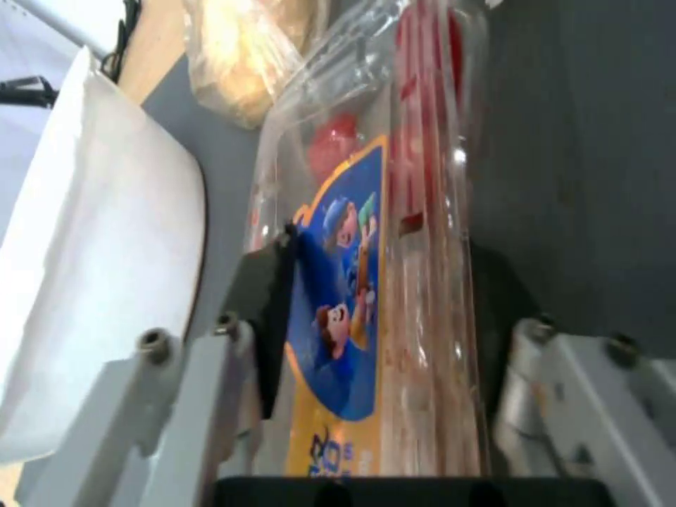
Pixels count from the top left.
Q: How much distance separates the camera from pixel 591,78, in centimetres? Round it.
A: 12 centimetres
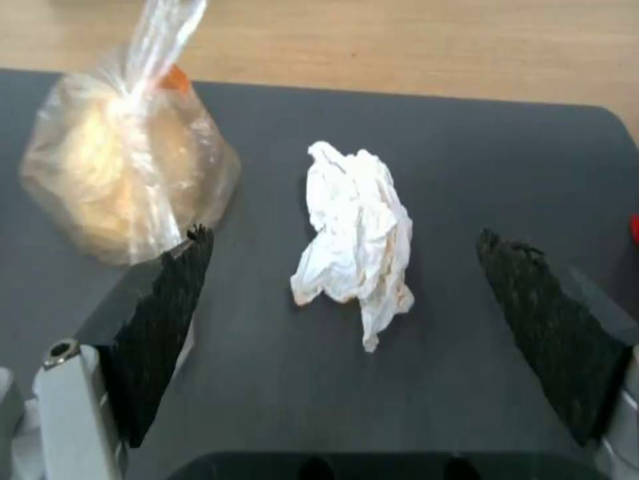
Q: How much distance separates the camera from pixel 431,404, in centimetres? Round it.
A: 16 centimetres
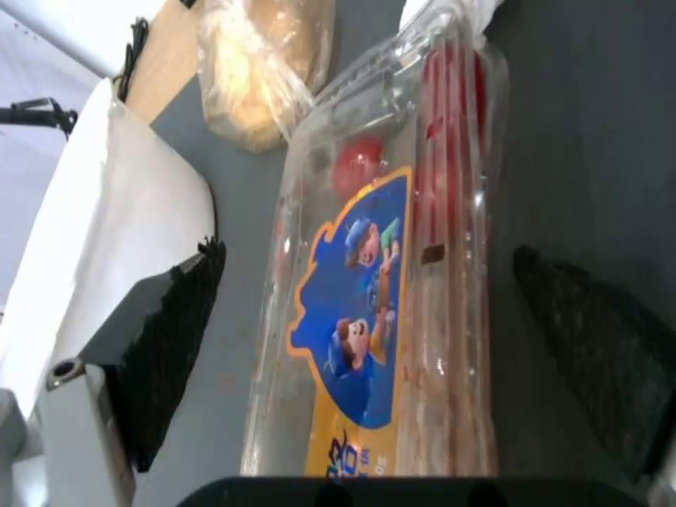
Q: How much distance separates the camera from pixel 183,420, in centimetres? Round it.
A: 26 centimetres
